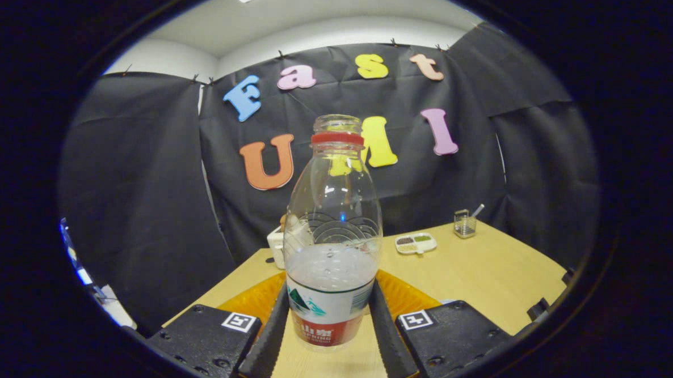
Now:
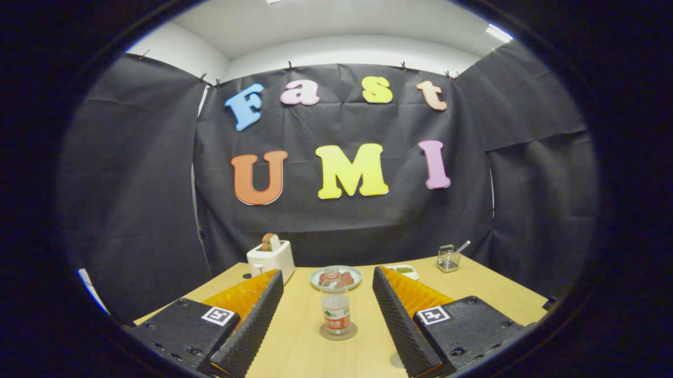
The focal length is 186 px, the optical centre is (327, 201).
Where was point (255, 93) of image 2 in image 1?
[251, 84]
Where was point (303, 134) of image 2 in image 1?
[305, 115]
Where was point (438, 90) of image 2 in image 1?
[432, 62]
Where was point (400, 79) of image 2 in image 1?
[393, 54]
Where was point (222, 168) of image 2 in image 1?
[231, 159]
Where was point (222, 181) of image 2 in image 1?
[234, 172]
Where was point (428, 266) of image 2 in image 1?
[445, 233]
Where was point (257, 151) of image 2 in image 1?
[264, 138]
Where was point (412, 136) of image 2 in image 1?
[414, 106]
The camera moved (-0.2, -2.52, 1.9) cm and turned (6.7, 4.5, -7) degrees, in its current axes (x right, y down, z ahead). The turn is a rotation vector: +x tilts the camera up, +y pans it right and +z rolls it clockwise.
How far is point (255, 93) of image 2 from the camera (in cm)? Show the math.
Same point in image 1: (251, 84)
Lens distortion: too large to triangulate
Depth by eye ≈ 95.1 cm
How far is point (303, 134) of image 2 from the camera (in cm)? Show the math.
Same point in image 1: (305, 115)
Lens distortion: too large to triangulate
Depth by eye ≈ 91.8 cm
